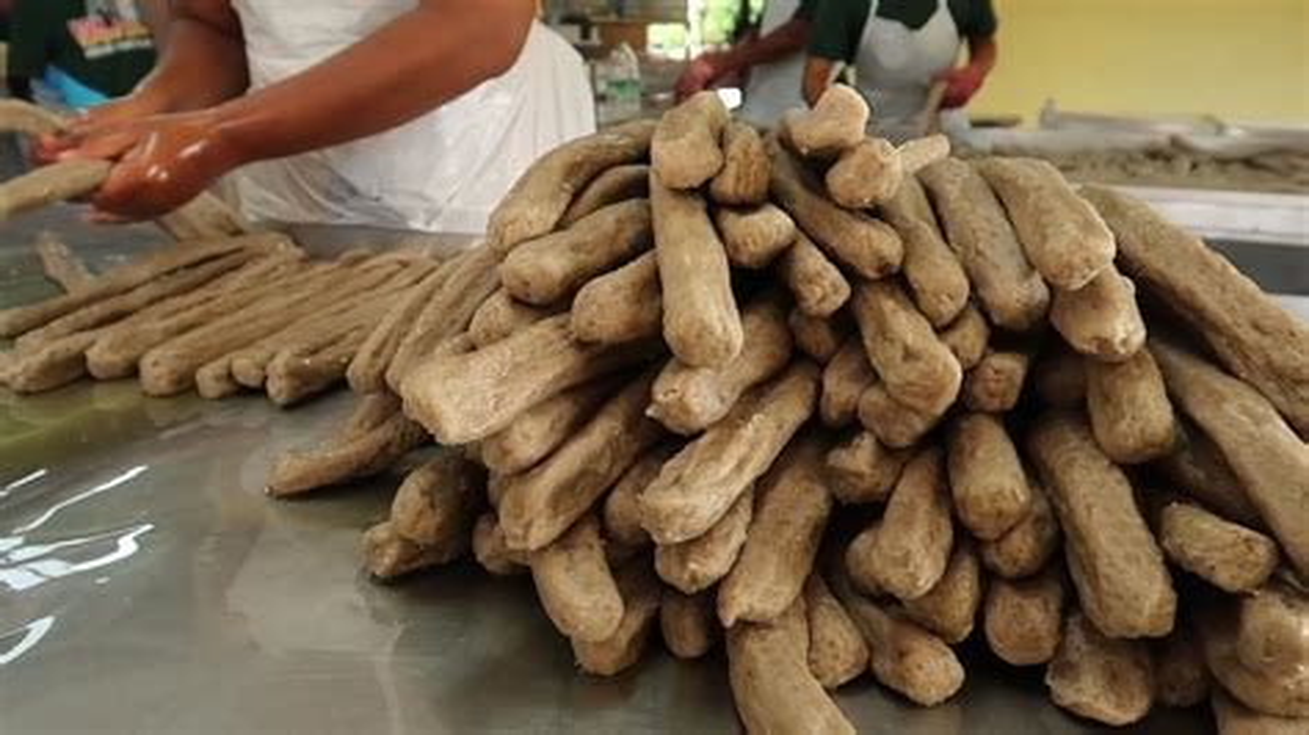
1. Would the dough stick at x=247, y=330 go between two walls 0.06 m apart?
Options: Yes | No
Yes
2. Depth reading at the dough stick at x=247, y=330?
Options: 1.4 m | 0.7 m | 0.3 m | 0.2 m
1.4 m
